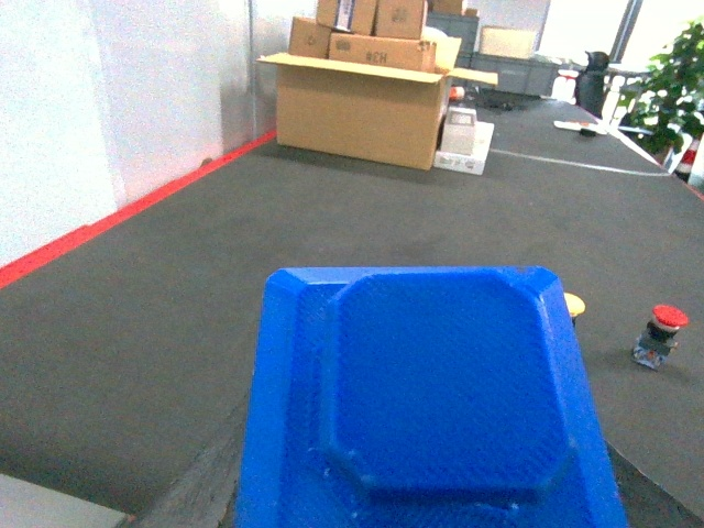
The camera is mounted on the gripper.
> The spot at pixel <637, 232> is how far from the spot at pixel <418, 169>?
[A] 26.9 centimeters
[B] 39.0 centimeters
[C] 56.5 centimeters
C
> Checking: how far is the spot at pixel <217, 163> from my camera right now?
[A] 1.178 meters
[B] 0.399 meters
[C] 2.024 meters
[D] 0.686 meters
A
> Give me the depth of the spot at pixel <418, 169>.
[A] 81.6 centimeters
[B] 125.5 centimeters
B
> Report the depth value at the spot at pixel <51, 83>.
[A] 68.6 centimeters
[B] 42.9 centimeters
A
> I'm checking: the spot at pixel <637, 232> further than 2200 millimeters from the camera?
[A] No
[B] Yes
A
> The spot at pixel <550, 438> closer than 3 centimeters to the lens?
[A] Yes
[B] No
B
